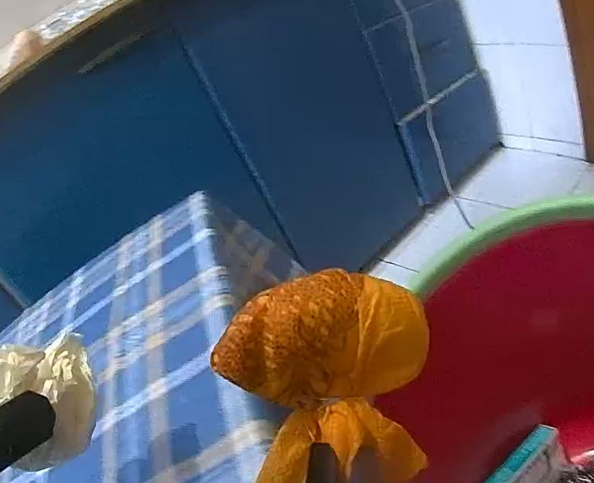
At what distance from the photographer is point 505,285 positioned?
278mm

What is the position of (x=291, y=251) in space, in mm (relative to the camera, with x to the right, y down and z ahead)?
(-11, 22, 994)

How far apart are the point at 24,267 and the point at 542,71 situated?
1268 mm

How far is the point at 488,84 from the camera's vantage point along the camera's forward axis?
126.6 cm

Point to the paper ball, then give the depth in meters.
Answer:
[36, 373], 0.149 meters

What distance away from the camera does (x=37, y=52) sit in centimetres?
62.1

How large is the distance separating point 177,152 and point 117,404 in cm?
59.9

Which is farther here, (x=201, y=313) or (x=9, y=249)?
(x=9, y=249)

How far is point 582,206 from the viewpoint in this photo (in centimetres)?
23.7

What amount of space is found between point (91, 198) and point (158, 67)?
0.793 feet

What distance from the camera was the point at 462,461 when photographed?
320 mm

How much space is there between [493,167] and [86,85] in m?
1.09

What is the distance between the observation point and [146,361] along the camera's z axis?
0.29 m

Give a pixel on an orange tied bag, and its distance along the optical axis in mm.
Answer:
[323,346], 111 mm

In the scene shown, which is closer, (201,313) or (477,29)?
(201,313)

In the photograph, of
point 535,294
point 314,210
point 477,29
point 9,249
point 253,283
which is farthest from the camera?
point 477,29

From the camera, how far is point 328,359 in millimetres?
112

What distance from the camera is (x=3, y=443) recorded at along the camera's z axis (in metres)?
0.12

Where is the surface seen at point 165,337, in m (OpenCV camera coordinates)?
(-0.087, 0.061, 0.303)
